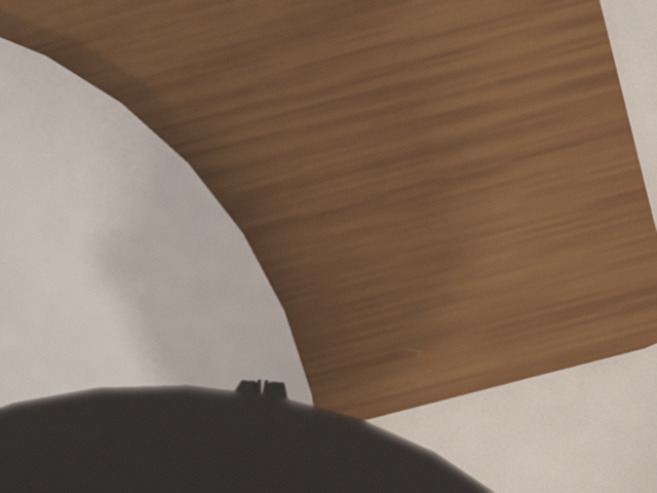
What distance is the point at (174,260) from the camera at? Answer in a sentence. Its depth is about 12.9 centimetres.
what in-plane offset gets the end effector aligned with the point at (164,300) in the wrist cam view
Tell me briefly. Just 2.9 centimetres to the left and 0.9 centimetres up.
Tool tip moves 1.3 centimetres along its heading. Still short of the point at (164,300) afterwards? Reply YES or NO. YES
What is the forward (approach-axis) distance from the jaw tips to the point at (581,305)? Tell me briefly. Roughly 3.6 centimetres ahead of the tips.
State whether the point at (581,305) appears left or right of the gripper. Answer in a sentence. It's right for the point at (581,305).
